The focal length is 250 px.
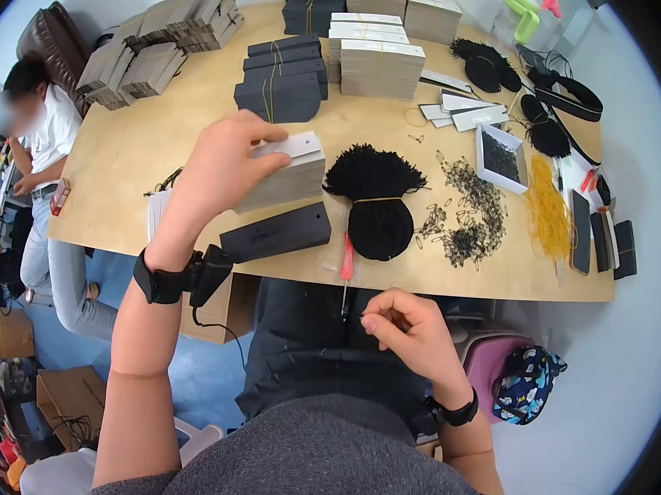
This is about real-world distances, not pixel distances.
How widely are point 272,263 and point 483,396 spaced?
2.186 ft

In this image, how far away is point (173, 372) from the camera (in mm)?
976

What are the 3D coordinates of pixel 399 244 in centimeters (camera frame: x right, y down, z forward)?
(8.3, -0.4, 30.1)

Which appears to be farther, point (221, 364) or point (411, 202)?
point (221, 364)

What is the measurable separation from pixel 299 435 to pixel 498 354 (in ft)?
1.97

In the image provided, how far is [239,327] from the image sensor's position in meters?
0.86

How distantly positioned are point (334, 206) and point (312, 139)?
0.11 m

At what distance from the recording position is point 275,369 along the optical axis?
428 millimetres

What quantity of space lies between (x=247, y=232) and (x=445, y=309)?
1.00 meters

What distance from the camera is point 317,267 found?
1.085 ft

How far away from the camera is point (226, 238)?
0.27 meters

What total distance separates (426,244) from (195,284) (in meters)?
0.29

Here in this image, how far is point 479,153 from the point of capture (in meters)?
0.35

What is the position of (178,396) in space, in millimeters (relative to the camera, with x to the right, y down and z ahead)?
(-765, 773, 967)

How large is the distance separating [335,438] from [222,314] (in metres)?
0.61

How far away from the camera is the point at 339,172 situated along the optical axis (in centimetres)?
33.8

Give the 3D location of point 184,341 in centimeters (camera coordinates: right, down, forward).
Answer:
(-66.7, 43.6, 96.9)

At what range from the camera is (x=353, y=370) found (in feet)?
1.38

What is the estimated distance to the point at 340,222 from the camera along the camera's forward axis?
34.0cm

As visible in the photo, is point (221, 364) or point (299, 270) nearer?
point (299, 270)
